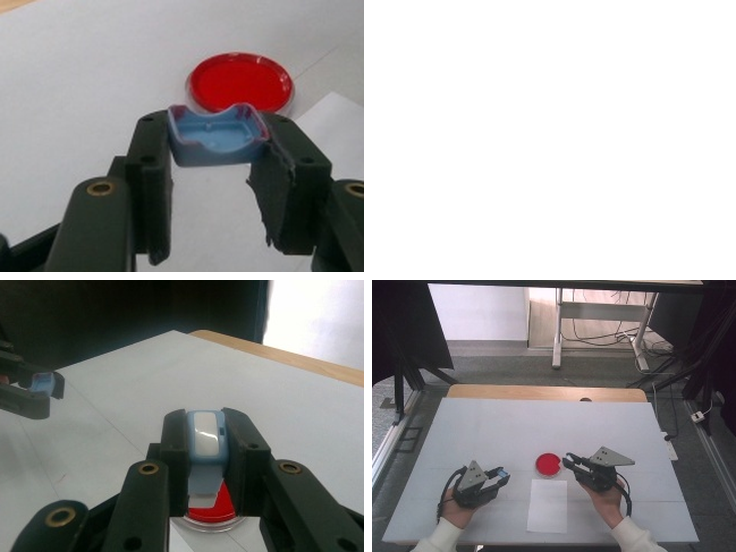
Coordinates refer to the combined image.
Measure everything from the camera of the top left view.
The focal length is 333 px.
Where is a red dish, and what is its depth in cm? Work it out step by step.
Position in the image: (240, 80)
Endpoints: (188, 83), (291, 80)
Apparent span = √((291 - 188)² + (83 - 80)²) = 103 px
Actual span ≈ 7.5 cm
Depth = focal length × actual span / apparent span = 333 × 7.5 / 103 = 24.2 cm
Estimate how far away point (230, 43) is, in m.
0.31
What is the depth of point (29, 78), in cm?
27.9
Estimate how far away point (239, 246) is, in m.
0.18
